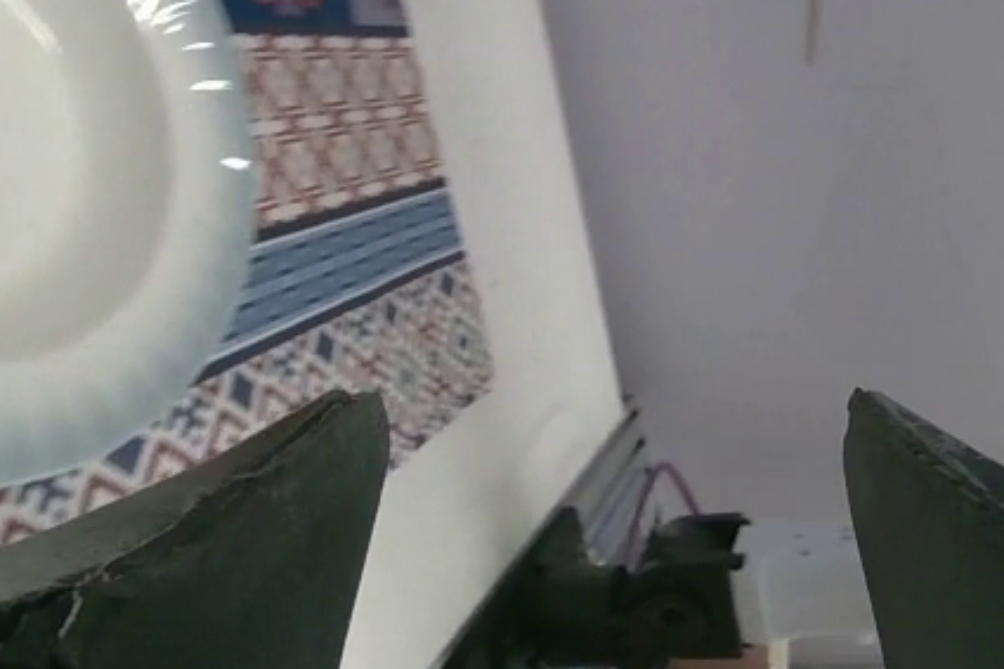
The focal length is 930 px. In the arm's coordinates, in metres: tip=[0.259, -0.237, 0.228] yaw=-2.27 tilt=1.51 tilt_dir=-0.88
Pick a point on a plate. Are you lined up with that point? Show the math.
Plate: pixel (53, 171)
Spot straight below the gripper: left of the image
Error right in the image ≈ 0.029 m
Error up in the image ≈ 0.119 m
Image right, in the arm's axes = (cos(yaw), sin(yaw)) = (cos(-2.27), sin(-2.27)) = (-0.644, -0.765)
Image up, in the arm's axes = (-sin(yaw), cos(yaw)) = (0.765, -0.644)
Move = error right × image right + error up × image up = 0.029 × (-0.644, -0.765) + 0.119 × (0.765, -0.644) = (0.072, -0.099) m
Target = tip + move = (0.259, -0.237) + (0.072, -0.099) = (0.331, -0.336) m
Length of the move = √(0.072² + (-0.099)²) = 0.122 m
Lined up (within 0.02 m)? 0.122 ≥ 0.02, so no
